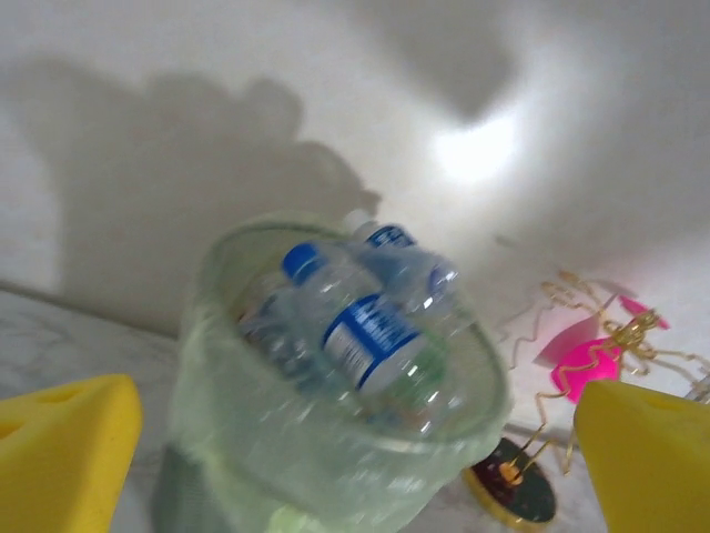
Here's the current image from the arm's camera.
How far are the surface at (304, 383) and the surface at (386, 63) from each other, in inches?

About 14 inches, straight-line.

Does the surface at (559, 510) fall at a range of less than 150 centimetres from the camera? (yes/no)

yes

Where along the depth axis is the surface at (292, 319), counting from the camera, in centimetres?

Approximately 32 centimetres.

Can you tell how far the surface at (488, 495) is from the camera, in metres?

0.60 metres.

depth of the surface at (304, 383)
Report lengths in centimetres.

The surface at (304, 383) sits about 29 centimetres away.

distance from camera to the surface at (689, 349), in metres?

The surface at (689, 349) sits about 0.74 metres away.

